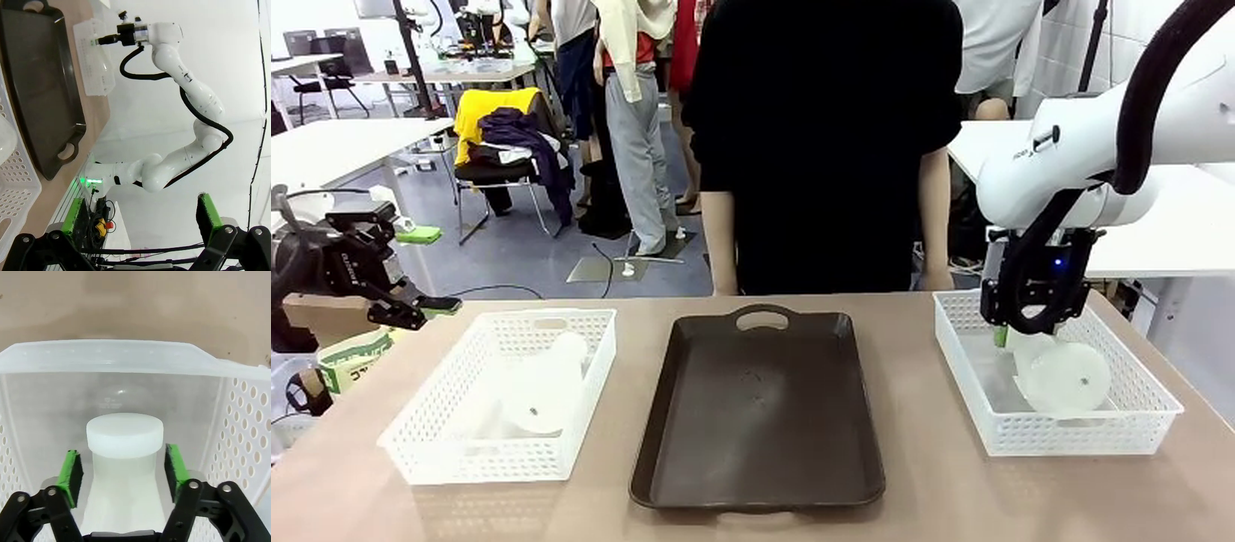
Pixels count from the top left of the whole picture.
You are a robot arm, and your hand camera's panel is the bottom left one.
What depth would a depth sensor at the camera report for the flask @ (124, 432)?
About 5in.
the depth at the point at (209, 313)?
It's roughly 5in from the lens.
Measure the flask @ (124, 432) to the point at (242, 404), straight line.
That's roughly 4in.
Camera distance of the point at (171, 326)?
The camera is 5in from the point at (171, 326).
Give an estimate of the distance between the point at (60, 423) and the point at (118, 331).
About 3in apart.
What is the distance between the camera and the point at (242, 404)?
Looks like 5in.
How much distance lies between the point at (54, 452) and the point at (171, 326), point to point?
About 6in.
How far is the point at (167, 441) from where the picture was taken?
Roughly 7in from the viewpoint.
